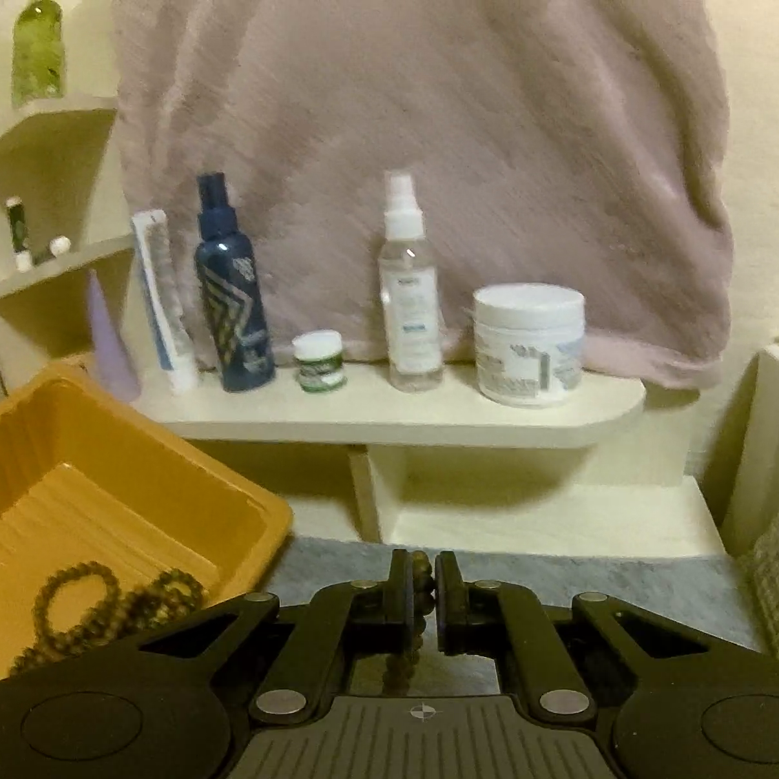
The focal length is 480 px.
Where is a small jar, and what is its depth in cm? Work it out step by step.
Position in the image: (317, 351)
Endpoints: (315, 331), (323, 392)
Apparent span = √((323 - 315)² + (392 - 331)²) = 62 px
True span ≈ 4.1 cm
Depth = focal length × true span / apparent span = 480 × 4.1 / 62 = 31.7 cm
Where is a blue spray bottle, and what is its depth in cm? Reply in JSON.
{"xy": [223, 260], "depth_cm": 28.0}
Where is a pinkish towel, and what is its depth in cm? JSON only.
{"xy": [557, 135], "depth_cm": 23.5}
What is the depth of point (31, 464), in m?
0.27
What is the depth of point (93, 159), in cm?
29.5
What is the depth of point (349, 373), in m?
0.33
